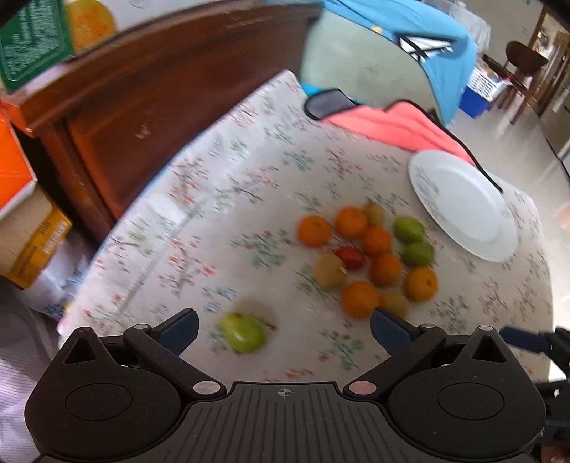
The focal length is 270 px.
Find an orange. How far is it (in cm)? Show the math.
Position in the image: (359, 298)
Opposite edges: (347, 314), (372, 284)
Size in the image = √((372 − 347)² + (314 − 284)²) = 39 px
Physical size ≈ 3.3 cm
Distance = focal length × physical size ÷ size in the image = 270 × 3.3 ÷ 39 = 22.8 cm
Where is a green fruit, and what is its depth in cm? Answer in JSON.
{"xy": [244, 333], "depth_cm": 18.5}
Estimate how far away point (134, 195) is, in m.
0.242
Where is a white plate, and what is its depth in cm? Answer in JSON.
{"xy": [464, 203], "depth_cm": 32.1}
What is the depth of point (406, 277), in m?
0.234
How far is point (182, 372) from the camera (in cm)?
6.7
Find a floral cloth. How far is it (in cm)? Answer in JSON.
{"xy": [208, 238], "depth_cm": 24.9}
